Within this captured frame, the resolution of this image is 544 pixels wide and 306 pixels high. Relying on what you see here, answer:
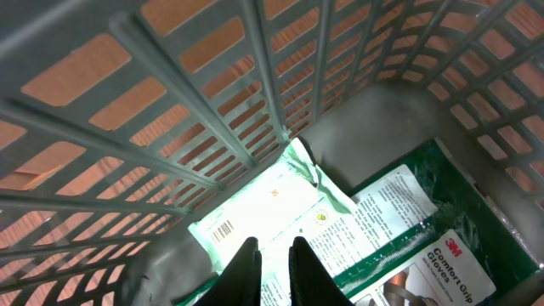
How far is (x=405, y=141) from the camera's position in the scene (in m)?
0.267

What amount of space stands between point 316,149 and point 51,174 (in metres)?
0.212

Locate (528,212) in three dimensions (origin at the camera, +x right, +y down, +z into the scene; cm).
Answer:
(22.4, 5.3, 24.0)

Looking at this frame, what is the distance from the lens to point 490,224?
245mm

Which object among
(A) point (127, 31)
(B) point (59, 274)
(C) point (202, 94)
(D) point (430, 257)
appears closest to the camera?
(A) point (127, 31)

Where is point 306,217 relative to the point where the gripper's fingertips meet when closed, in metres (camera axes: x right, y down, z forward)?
(0.029, 0.021, 0.142)

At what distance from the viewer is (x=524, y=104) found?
19.6 cm

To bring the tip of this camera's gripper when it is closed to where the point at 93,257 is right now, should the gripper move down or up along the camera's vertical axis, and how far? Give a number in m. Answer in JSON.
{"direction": "down", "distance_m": 0.040}

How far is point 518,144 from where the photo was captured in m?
0.218

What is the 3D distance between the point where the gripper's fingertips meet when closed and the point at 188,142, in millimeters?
76

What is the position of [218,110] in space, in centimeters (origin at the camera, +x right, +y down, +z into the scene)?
(-2.7, -2.1, 13.6)

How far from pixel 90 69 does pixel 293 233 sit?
19.6cm

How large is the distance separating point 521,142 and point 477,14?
0.356 feet

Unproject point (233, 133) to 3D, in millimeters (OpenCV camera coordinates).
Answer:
(-25, -12, 171)

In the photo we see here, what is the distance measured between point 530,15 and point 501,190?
0.155 meters

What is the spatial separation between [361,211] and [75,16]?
245 millimetres

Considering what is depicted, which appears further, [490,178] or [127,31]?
[490,178]

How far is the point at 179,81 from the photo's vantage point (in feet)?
0.330

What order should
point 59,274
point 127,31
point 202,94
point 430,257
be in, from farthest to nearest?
point 430,257 → point 59,274 → point 202,94 → point 127,31

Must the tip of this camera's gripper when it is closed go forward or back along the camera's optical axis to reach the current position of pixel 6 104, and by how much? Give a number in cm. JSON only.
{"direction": "back", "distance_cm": 2.7}

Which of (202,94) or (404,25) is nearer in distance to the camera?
(202,94)

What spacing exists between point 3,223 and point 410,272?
269mm

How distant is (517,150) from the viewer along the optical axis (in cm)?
22.2

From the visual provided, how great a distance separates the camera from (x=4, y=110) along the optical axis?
0.069 meters

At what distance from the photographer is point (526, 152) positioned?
21.7 centimetres

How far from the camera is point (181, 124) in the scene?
125 mm

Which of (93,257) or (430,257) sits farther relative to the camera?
(430,257)
